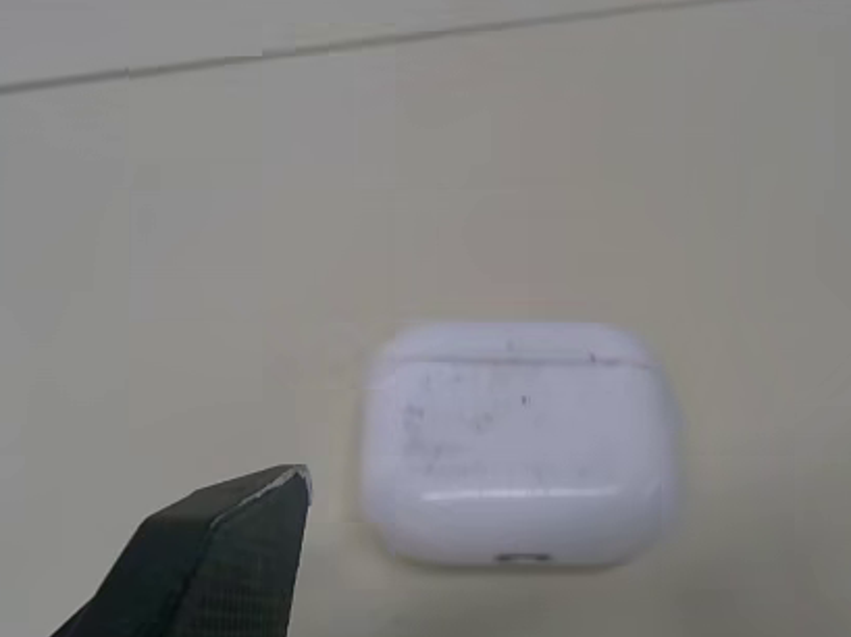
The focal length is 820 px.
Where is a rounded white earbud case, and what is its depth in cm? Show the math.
Position in the image: (521, 438)
Opposite edges: (363, 444), (675, 444)
Size in the image = 675 − 363 = 312 px
True size ≈ 5.2 cm
Distance from the camera = focal length × true size ÷ size in the image = 820 × 5.2 ÷ 312 = 13.7 cm
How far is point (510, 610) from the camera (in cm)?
13.3
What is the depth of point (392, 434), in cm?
13.1
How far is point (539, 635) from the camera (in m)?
0.131
